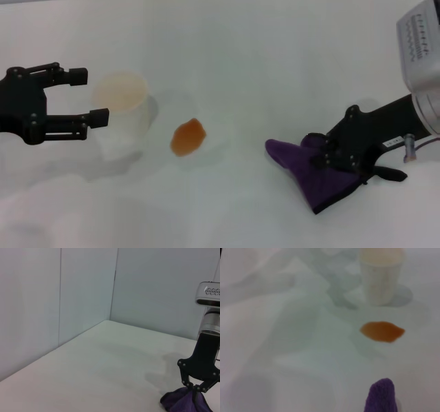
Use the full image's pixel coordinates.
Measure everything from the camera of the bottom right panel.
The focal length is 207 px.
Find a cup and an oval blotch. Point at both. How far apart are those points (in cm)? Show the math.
Cup: pixel (381, 273), depth ≈ 30.9 cm
Oval blotch: pixel (381, 331), depth ≈ 31.8 cm
Gap across the image ≈ 8.6 cm
Depth gap = 31.8 - 30.9 = 0.9 cm
Straight-line distance = √(gap across the image² + depth gap²) = √(8.6² + 0.9²) = 8.6 cm
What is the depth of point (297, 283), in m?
0.43
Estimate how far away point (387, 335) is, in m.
0.31
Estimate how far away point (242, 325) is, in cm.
35.5
